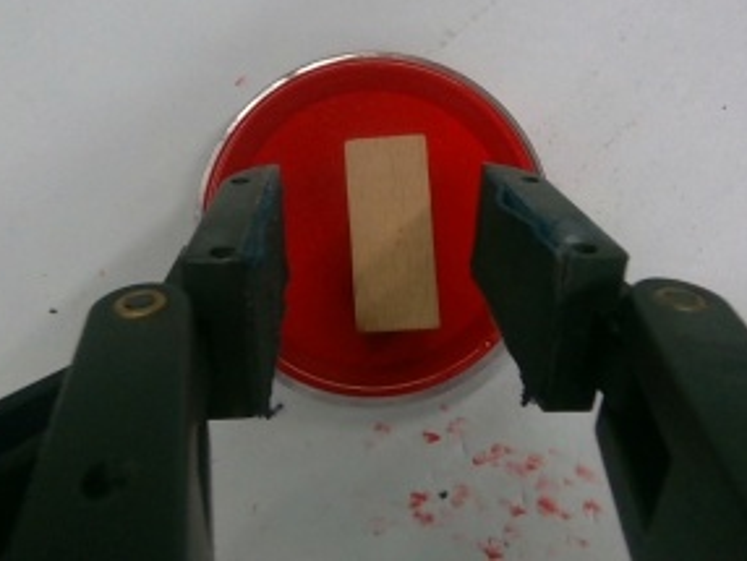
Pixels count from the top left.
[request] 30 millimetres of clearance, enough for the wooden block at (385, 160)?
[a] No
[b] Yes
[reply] b
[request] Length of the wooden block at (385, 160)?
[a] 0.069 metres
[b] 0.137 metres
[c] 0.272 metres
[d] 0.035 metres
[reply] d
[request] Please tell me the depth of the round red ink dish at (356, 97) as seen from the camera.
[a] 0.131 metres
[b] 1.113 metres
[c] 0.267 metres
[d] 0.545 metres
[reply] a
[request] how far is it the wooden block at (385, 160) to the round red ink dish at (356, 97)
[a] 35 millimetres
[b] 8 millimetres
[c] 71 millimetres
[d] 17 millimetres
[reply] a
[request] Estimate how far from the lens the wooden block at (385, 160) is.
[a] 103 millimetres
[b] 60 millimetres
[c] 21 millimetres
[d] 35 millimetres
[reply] a
